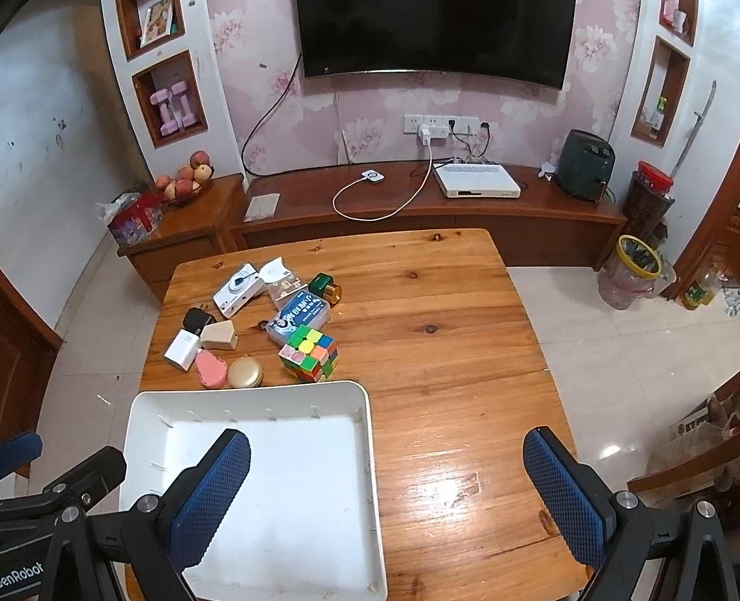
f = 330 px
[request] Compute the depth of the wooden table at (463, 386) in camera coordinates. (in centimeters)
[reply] 41.4 centimeters
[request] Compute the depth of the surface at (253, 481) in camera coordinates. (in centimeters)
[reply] 34.2 centimeters
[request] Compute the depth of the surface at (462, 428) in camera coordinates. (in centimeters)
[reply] 37.5 centimeters
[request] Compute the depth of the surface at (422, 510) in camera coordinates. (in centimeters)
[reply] 31.4 centimeters
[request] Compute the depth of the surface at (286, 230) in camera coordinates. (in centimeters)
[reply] 121.5 centimeters
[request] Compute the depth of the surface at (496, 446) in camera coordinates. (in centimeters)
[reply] 35.6 centimeters
